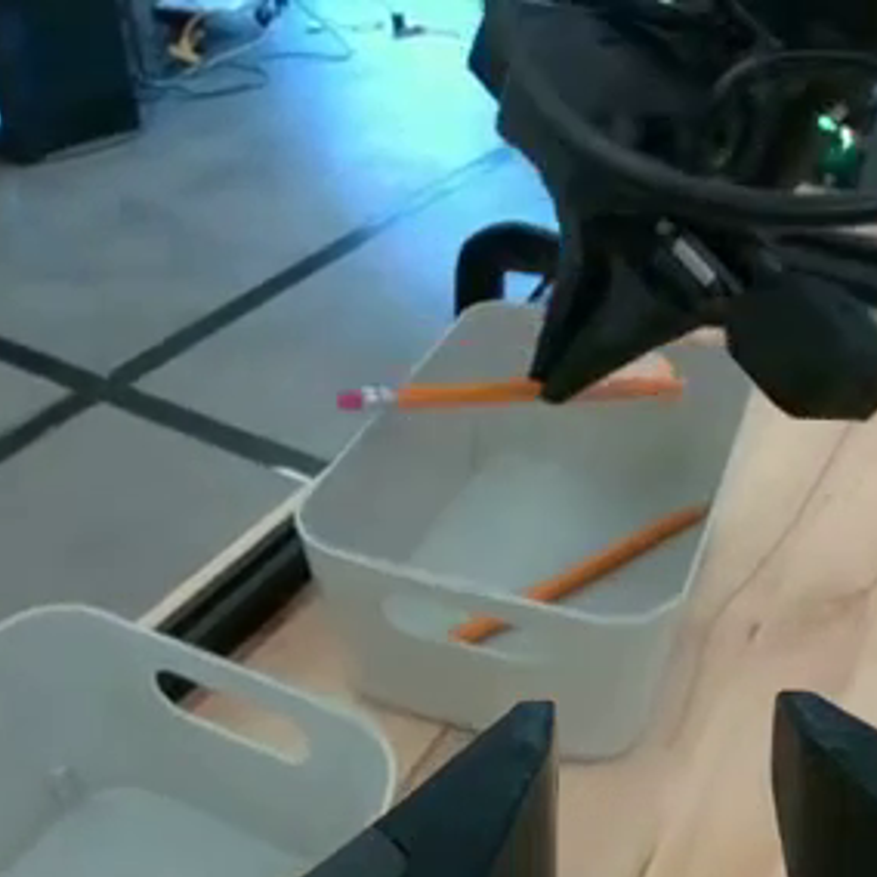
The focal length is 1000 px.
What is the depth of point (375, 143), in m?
3.18
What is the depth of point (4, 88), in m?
2.77
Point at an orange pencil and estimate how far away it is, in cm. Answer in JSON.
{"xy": [653, 538], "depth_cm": 46.2}
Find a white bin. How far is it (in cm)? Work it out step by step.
Position in the image: (467, 498)
Edges: (336, 461), (697, 570)
Apparent size = sqrt((697 - 336)^2 + (570 - 461)^2) = 377 px
True size ≈ 16.8 cm
Distance = focal length * true size / apparent size = 1000 * 16.8 / 377 = 44.6 cm
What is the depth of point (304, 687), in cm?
39.5
